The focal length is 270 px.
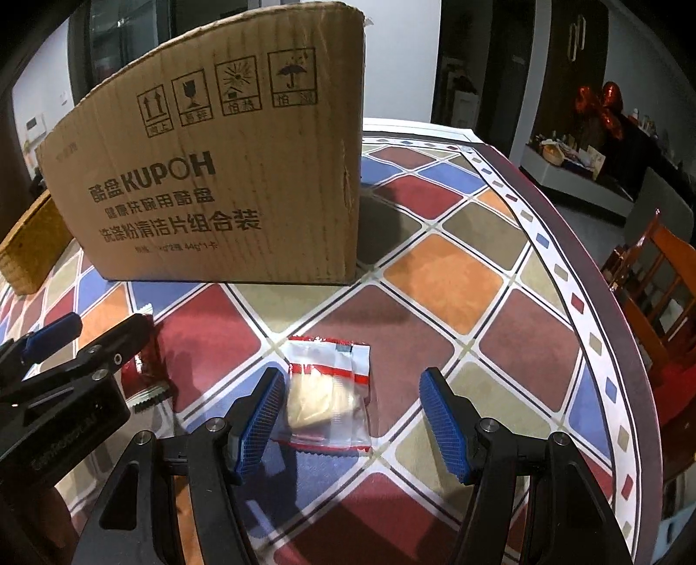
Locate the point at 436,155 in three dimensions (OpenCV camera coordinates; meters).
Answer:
(0.117, -0.198, 0.319)

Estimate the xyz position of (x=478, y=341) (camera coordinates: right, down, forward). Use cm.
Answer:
(7.3, 2.4, 14.1)

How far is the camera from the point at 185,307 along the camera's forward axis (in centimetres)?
15.6

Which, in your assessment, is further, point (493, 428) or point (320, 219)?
point (320, 219)

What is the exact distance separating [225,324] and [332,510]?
0.385 feet

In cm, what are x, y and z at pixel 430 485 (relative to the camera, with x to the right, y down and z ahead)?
(3.5, 8.3, 9.5)

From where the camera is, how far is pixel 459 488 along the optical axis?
0.092 m

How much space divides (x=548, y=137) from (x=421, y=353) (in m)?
2.459

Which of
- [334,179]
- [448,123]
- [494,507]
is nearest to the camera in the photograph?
[494,507]

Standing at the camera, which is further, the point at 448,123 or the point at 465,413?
the point at 448,123

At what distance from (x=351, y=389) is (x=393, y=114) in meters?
1.290

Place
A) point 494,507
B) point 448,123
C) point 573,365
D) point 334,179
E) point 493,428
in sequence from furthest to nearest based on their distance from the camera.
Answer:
1. point 448,123
2. point 573,365
3. point 334,179
4. point 493,428
5. point 494,507

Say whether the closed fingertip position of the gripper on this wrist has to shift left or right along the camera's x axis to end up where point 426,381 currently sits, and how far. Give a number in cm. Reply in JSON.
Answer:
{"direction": "right", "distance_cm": 3.1}

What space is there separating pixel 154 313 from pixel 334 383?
0.139 m

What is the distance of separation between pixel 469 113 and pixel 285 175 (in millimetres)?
3482

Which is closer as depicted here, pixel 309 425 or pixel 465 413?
pixel 465 413

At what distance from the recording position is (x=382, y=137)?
1.174 ft

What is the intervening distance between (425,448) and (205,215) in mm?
157

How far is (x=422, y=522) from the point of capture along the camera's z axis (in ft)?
0.275

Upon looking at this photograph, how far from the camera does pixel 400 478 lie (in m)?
0.098

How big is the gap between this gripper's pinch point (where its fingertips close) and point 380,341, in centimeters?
2.4

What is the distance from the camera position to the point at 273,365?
0.133 meters

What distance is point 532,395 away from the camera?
118 millimetres

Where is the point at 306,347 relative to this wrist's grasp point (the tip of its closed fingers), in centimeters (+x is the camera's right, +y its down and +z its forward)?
(-2.4, -1.2, 0.6)

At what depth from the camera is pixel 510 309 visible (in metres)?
0.155

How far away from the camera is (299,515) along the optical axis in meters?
0.086

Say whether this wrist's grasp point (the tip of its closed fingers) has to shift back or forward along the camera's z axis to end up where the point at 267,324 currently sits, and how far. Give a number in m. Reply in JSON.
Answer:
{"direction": "forward", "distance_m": 0.019}
